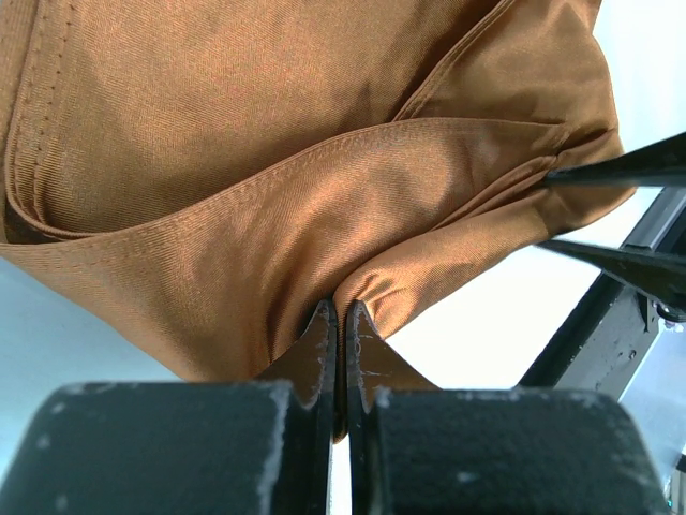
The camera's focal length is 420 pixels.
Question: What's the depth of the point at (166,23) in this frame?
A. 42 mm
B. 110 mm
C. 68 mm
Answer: B. 110 mm

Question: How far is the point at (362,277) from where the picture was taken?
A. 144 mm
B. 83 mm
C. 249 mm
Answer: A. 144 mm

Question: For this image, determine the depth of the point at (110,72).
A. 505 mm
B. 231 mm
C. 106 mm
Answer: C. 106 mm

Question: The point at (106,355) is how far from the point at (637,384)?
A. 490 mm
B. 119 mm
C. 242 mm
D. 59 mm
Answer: A. 490 mm

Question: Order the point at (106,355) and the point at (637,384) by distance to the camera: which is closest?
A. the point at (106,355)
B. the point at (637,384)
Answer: A. the point at (106,355)

